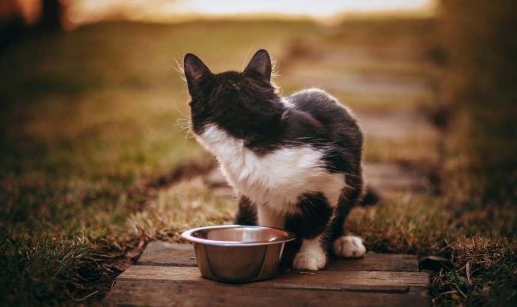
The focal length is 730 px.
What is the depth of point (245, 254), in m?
1.020
